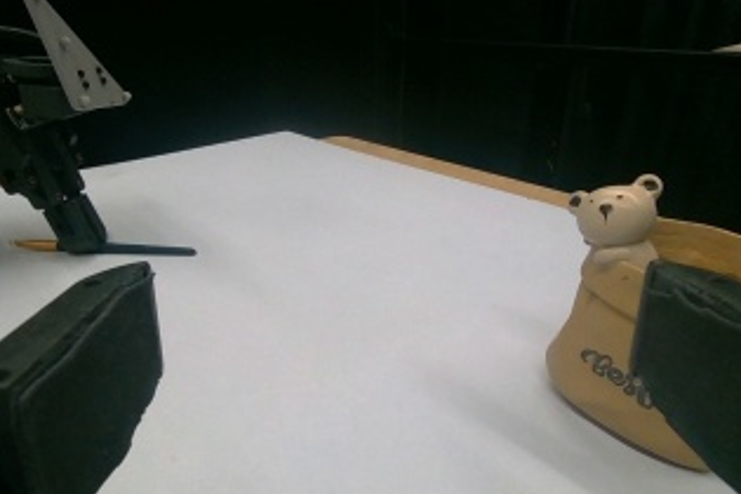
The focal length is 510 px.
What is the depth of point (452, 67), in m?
1.565
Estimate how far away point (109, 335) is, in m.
0.072
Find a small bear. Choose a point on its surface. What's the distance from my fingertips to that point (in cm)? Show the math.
Where the fingertips would meet: at (387, 276), depth ≈ 11.2 cm
Small bear: at (612, 210), depth ≈ 19.1 cm
Ahead = object depth − fingertip depth = 19.1 − 11.2 = 7.9 cm
Right of the fingertips ≈ 9.1 cm
Down from the fingertips ≈ -2.0 cm
Distance = √(ahead² + right² + down²) = √(7.9² + 9.1² + (-2.0)²) = 12.2 cm
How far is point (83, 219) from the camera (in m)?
0.375
